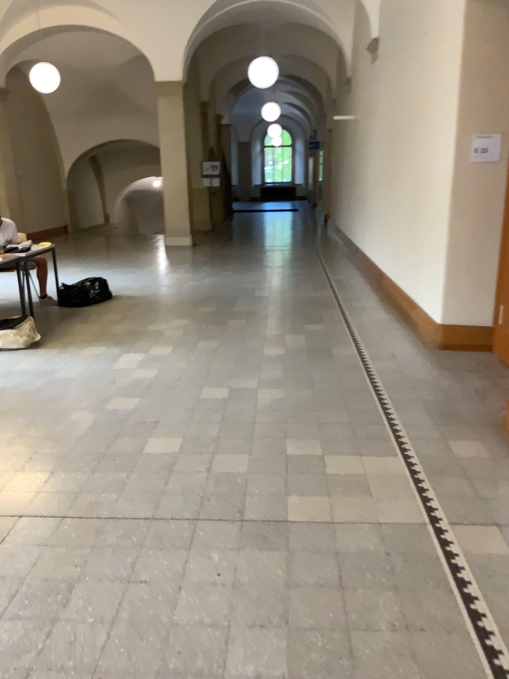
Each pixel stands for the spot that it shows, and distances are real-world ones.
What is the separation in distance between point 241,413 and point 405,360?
5.19 feet

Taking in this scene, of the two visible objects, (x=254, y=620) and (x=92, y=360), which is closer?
(x=254, y=620)

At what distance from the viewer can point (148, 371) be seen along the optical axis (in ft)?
14.2

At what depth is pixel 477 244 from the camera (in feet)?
14.9

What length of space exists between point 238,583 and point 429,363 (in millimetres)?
2812

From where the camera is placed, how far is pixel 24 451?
3.11 m

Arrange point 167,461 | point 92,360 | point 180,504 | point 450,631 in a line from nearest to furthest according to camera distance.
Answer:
1. point 450,631
2. point 180,504
3. point 167,461
4. point 92,360

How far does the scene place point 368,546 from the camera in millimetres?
2291

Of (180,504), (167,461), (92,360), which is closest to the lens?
(180,504)

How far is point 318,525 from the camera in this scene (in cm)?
244

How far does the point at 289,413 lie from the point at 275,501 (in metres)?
0.99

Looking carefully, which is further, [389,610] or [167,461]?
[167,461]

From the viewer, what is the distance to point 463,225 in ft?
14.9

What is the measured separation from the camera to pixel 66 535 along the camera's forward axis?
237 centimetres

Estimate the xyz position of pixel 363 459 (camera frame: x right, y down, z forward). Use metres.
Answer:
(0.58, 0.67, 2.98)

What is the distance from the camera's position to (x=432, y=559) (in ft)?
7.23

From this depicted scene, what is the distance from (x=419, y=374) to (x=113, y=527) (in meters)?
2.60

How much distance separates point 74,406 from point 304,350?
1.96 meters

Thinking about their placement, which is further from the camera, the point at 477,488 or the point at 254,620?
the point at 477,488

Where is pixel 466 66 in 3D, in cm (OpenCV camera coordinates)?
(161, -201, 424)

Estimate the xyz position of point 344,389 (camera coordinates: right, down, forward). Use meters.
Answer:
(0.64, 0.40, 3.91)

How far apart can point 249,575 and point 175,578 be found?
28 centimetres

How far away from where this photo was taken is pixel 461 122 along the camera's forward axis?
171 inches
